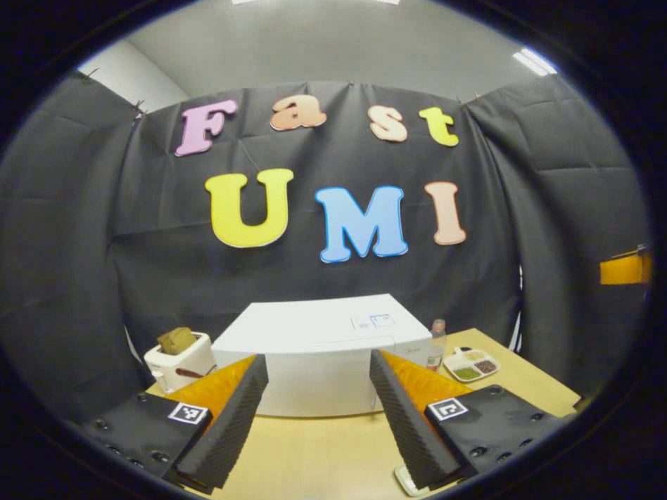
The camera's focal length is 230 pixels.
### What's the z-distance of the point at x=258, y=238 from the camera?
~0.787 m.

### Tell which is farther away: the toaster at x=179, y=360 or the point at x=373, y=271.
The point at x=373, y=271.

### Which lies at a shorter distance from the camera: the point at x=376, y=411 or the point at x=169, y=133?
The point at x=376, y=411.

